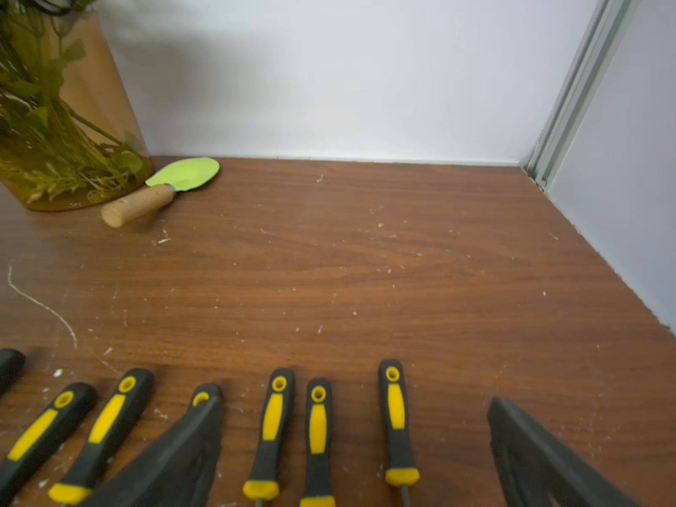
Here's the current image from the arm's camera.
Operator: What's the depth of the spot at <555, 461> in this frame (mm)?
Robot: I'd estimate 64 mm.
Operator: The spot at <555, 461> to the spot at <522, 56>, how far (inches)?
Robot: roughly 19.3 in
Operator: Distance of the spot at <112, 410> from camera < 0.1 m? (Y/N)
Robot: N
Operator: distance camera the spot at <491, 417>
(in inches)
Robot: Roughly 3.6 in.
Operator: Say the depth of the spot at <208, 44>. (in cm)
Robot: About 39.6 cm from the camera.
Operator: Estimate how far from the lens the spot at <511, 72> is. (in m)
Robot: It's about 0.406 m away.
